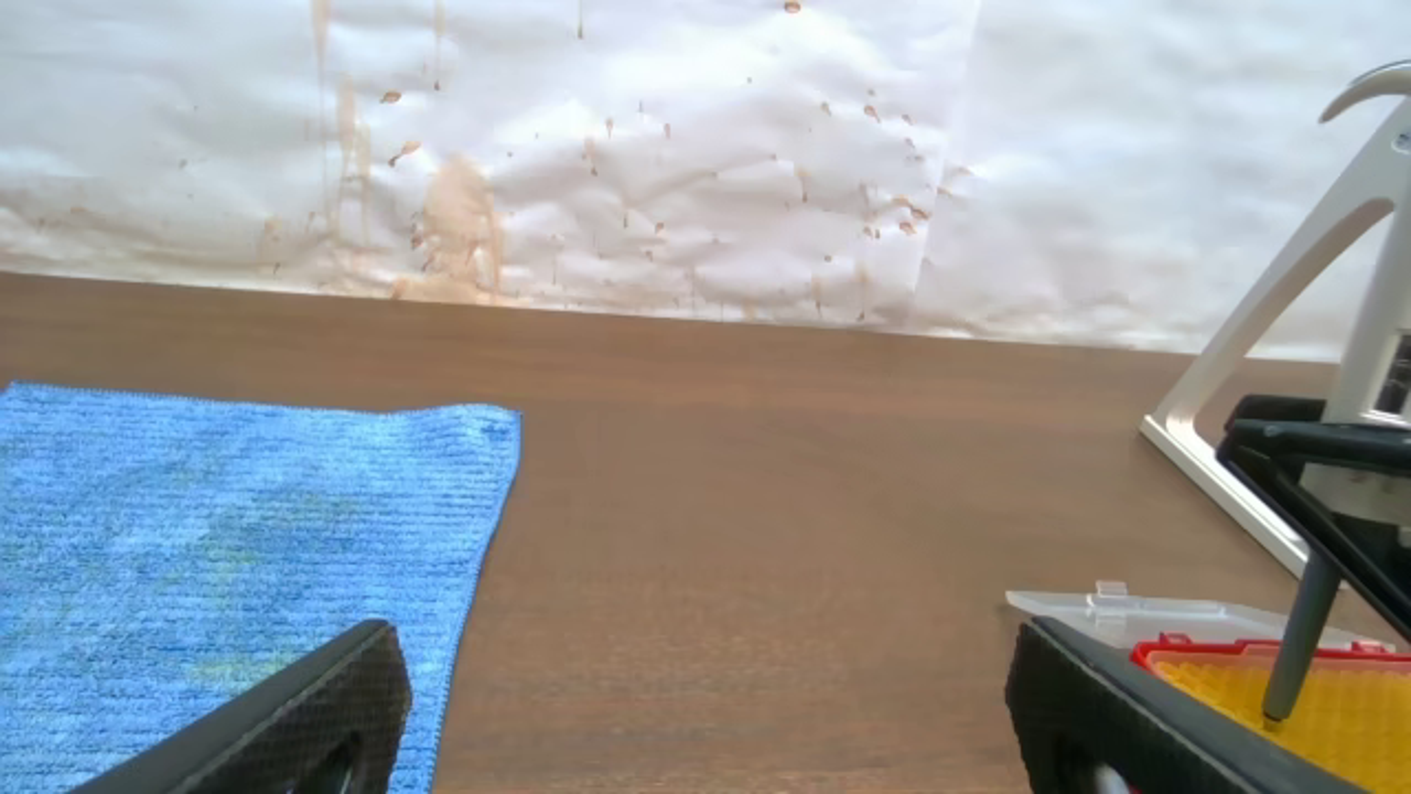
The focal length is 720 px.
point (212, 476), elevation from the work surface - 0.0 cm
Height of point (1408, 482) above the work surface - 15.8 cm
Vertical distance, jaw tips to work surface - 17.2 cm
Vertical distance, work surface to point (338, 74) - 16.6 cm
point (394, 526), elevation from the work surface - 0.0 cm
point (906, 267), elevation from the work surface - 5.9 cm
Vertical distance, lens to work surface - 25.1 cm
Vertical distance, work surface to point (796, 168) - 13.2 cm
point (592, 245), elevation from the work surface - 5.5 cm
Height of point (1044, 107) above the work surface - 19.8 cm
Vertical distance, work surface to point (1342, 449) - 15.9 cm
